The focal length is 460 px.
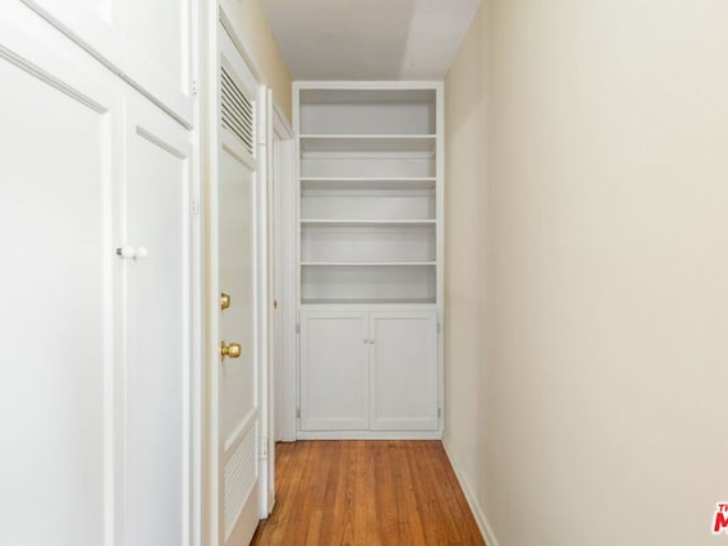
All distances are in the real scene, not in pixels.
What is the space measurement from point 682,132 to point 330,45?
94.4 inches

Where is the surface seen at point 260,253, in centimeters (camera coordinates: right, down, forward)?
(-52, -10, 233)

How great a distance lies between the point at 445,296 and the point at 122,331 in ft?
8.49

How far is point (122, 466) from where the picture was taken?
965 mm

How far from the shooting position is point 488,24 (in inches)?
86.2

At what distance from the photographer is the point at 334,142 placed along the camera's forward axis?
12.0 feet

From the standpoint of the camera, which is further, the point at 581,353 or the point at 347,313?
the point at 347,313

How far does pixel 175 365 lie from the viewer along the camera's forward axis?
1311mm

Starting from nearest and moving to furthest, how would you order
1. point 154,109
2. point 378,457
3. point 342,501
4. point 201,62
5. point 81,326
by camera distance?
point 81,326 → point 154,109 → point 201,62 → point 342,501 → point 378,457

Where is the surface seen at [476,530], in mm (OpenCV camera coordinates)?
(551, 1257, 2255)

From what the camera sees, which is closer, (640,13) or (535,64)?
(640,13)

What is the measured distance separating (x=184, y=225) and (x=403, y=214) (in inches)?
102

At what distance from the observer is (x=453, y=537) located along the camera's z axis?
2199mm

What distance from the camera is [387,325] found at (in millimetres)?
3408

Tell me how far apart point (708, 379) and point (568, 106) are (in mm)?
845

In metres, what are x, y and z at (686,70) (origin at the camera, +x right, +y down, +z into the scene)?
(0.57, -0.36, 0.82)

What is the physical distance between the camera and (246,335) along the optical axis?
2.11 metres

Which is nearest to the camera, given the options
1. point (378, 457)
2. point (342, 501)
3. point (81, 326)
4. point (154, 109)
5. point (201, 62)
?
point (81, 326)

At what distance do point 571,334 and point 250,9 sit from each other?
1.96m

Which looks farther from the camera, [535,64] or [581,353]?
[535,64]

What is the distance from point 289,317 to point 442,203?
1.39 m

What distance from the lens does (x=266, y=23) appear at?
2481 mm

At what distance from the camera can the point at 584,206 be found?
122 centimetres
